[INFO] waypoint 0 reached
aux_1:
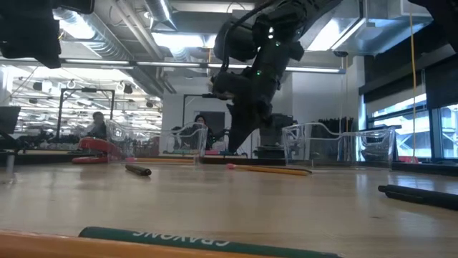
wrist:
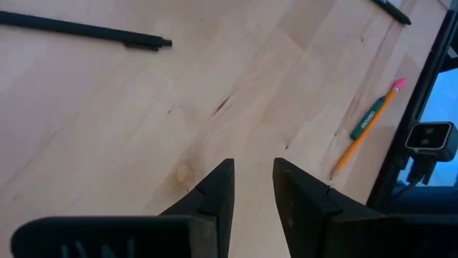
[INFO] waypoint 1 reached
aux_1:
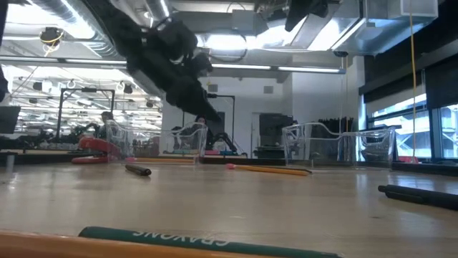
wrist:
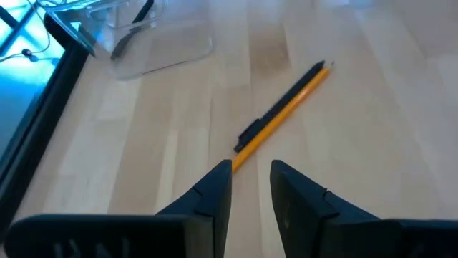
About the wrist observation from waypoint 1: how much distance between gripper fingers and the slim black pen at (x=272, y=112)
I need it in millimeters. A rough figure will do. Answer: 137 mm away.
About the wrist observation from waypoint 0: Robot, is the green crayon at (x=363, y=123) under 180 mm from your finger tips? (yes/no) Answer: No.
